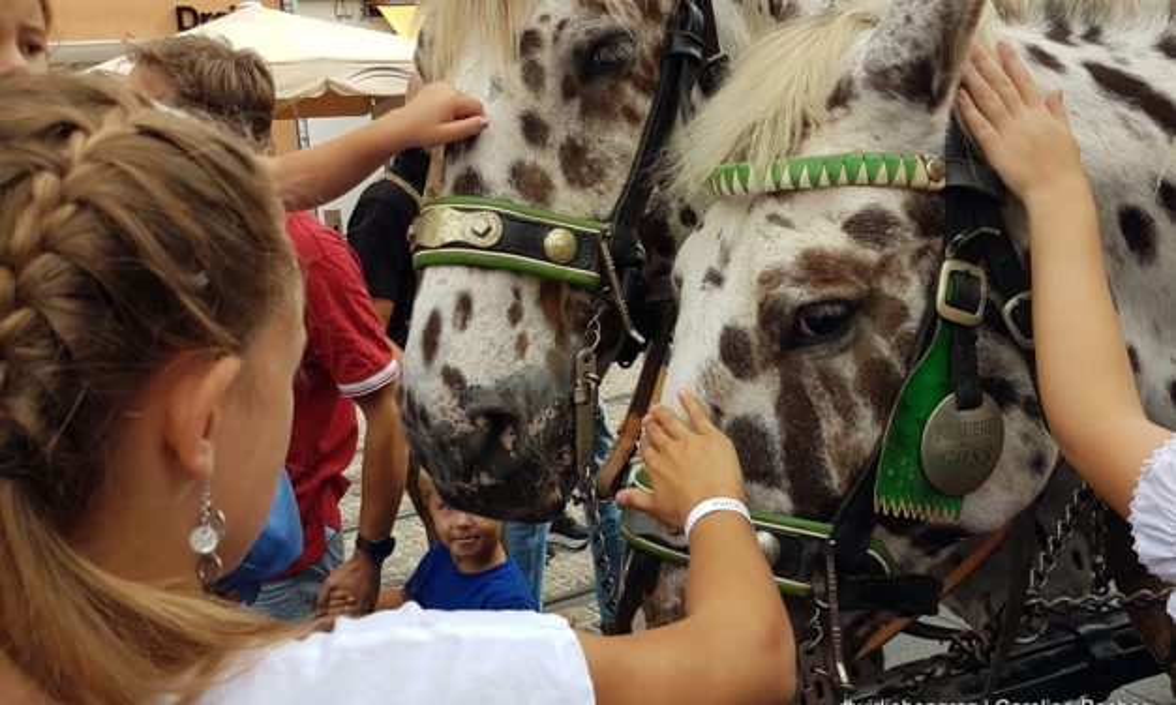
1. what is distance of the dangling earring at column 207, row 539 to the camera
83.0 centimeters
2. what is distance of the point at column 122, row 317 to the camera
78.5 centimeters
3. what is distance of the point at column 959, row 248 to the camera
102.4 centimeters
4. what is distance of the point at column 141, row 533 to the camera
82.5 centimeters
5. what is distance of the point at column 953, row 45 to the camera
101.2 centimeters
